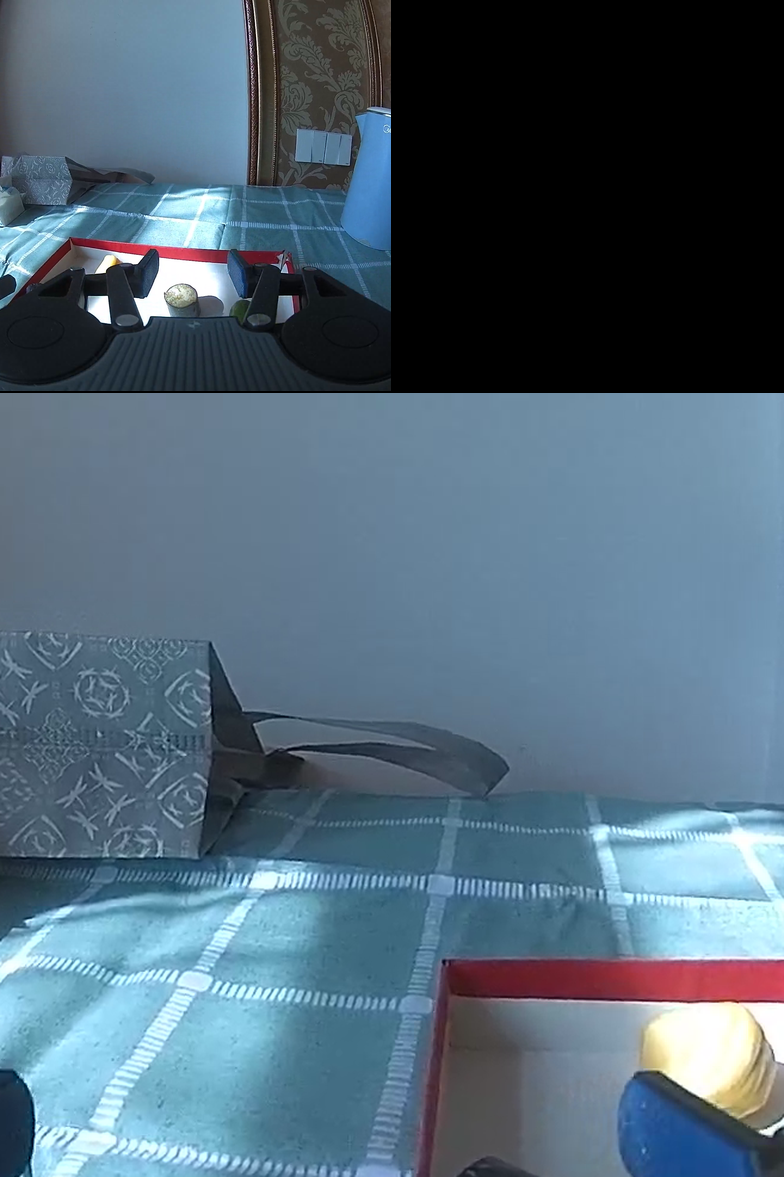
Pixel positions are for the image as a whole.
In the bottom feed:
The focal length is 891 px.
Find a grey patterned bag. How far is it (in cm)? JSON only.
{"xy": [21, 756], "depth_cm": 47.8}
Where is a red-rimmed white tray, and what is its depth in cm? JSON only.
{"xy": [773, 981], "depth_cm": 29.0}
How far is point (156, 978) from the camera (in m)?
0.364
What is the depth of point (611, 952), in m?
0.380
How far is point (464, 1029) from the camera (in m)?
0.303
